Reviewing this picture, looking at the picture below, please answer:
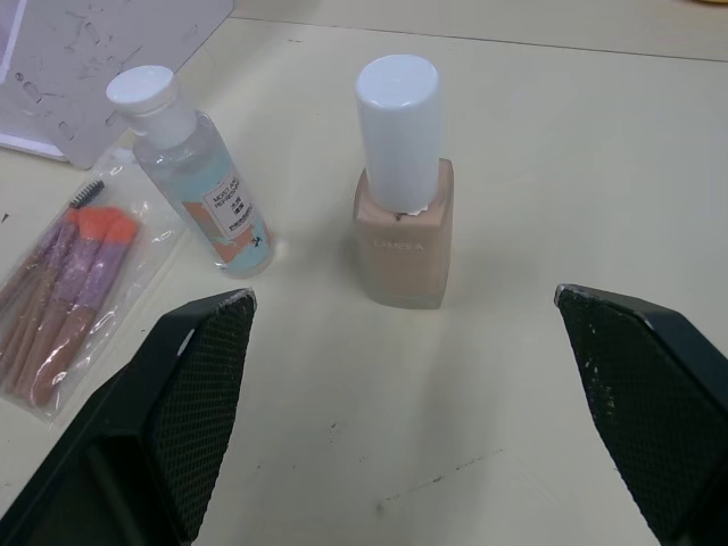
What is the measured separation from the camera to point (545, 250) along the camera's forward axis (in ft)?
0.679

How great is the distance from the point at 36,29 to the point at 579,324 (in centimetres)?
30.0

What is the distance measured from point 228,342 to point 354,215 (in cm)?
8.7

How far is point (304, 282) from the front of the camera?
21.7cm

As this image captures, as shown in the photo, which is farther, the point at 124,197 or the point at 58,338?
the point at 124,197

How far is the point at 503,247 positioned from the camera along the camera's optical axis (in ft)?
0.691

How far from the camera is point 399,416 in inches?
7.01

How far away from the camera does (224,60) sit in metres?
0.333

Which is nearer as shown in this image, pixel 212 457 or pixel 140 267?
pixel 212 457

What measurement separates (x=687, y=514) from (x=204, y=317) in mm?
80

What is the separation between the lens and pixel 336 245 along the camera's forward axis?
0.225 m

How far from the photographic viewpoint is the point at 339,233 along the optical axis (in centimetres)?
22.8

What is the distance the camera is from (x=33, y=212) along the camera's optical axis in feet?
0.890

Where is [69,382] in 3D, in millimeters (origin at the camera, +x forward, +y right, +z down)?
(205, -135, 52)

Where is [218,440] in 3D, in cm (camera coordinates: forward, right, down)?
(7.8, -2.5, 3.0)

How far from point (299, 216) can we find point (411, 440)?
12.6cm

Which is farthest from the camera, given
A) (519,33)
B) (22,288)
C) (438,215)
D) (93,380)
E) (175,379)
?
(519,33)

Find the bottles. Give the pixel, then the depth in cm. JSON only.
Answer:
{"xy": [205, 188], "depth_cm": 17.4}
